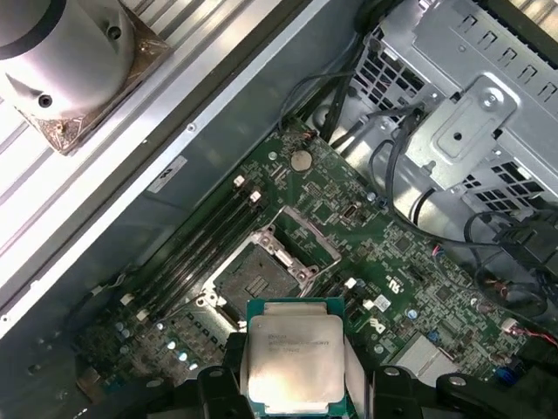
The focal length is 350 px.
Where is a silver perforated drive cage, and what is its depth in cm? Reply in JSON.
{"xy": [485, 144], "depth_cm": 24.6}
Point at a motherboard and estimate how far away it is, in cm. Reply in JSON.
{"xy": [295, 226], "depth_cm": 32.6}
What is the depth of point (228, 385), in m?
0.103
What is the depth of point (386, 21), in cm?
25.5
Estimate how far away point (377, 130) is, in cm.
34.5
